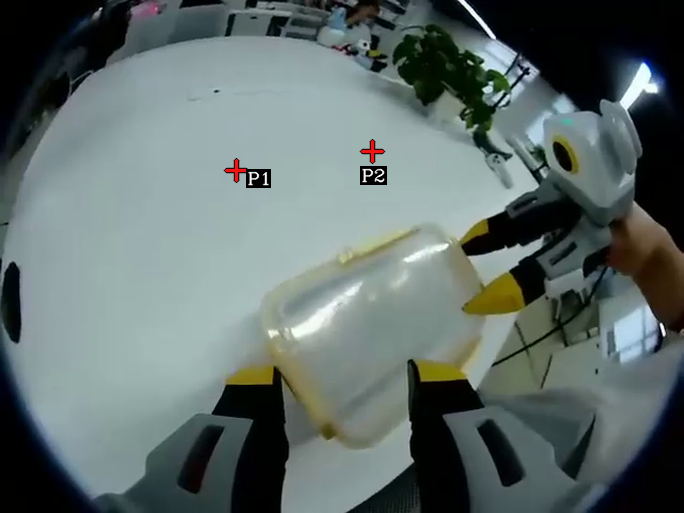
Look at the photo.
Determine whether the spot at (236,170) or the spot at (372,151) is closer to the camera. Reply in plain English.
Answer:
Should be the spot at (236,170).
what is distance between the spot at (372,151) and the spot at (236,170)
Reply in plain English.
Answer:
Best guess: 217 millimeters.
